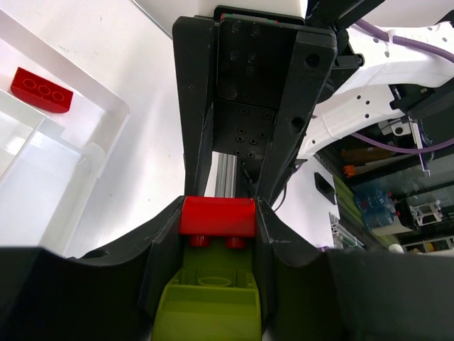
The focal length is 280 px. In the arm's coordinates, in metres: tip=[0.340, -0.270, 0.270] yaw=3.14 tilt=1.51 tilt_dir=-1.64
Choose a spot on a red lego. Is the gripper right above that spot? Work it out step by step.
Red lego: at (216, 217)
Where the gripper would land: (52, 280)
Offset right in the picture ≈ -0.017 m (as if seen from straight overhead; perspective puts the point's pixel right of the landing spot)
Offset up in the picture ≈ -0.019 m (as if seen from straight overhead; perspective puts the point's pixel above the landing spot)
Picture right, in the arm's axes = (cos(yaw), sin(yaw)) = (cos(3.14), sin(3.14)) = (-1.000, 0.002)
Picture up, in the arm's axes = (-sin(yaw), cos(yaw)) = (-0.002, -1.000)
Move = offset right * picture right + offset up * picture up = -0.017 * (-1.000, 0.002) + (-0.019) * (-0.002, -1.000) = (0.017, 0.019) m
New position = tip + move = (0.340, -0.270) + (0.017, 0.019) = (0.357, -0.251) m
Length of the move = sqrt(0.017^2 + 0.019^2) = 0.025 m
Lined up (within 0.02 m)? 0.025 >= 0.02, so no
